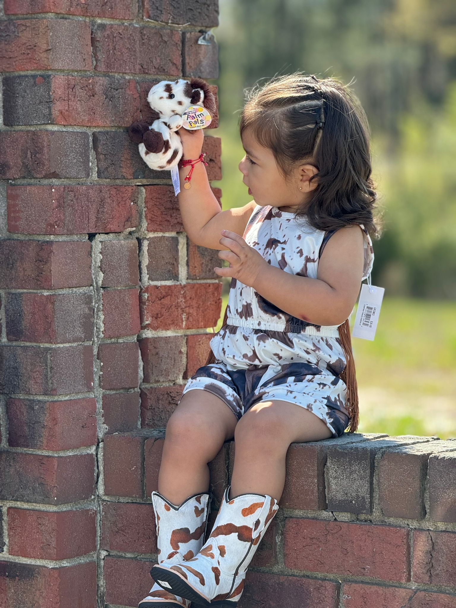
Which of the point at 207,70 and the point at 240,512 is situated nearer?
the point at 240,512

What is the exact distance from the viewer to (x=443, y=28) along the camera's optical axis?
69687 mm

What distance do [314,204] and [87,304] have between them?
2.04ft

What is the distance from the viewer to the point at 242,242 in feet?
13.1

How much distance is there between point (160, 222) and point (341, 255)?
622 millimetres

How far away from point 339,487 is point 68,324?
832 millimetres

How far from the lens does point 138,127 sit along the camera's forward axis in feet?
14.3

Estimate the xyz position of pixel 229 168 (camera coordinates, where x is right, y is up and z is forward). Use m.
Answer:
(0.02, 3.16, 40.22)

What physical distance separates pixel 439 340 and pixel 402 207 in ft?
64.2

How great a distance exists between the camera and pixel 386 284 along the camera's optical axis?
43.5 m

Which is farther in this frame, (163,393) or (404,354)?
(404,354)

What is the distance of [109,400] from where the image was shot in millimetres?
4391

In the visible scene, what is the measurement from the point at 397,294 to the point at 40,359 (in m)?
38.6

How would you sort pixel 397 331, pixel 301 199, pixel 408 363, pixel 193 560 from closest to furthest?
1. pixel 193 560
2. pixel 301 199
3. pixel 408 363
4. pixel 397 331

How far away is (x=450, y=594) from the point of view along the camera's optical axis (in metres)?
3.57

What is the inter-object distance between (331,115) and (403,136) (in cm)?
5164

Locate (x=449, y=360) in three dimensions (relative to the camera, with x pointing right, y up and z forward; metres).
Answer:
(2.55, -0.65, 19.97)

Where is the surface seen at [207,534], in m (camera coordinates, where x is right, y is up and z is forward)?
(-0.05, -0.55, 4.14)

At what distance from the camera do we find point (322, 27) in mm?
67875

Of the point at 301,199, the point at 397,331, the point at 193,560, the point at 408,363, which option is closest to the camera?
the point at 193,560

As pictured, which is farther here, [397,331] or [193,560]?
[397,331]

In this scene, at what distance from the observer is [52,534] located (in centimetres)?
422

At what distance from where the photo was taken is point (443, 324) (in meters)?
28.3
